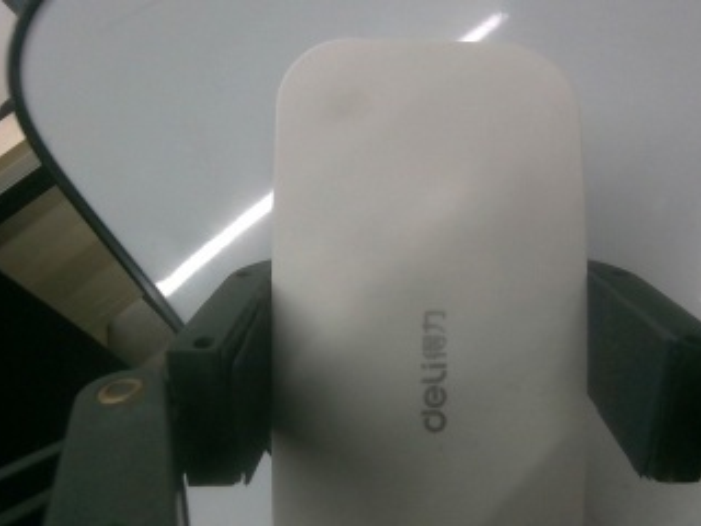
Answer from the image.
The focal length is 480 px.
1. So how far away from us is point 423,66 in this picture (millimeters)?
That's 92mm.
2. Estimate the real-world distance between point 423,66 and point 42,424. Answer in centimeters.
Around 127cm, point to point.
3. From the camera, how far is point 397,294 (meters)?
Its depth is about 0.09m.
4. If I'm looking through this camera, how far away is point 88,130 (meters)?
Its depth is about 0.12m.
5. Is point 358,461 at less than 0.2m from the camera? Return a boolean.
true
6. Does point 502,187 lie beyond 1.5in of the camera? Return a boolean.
true
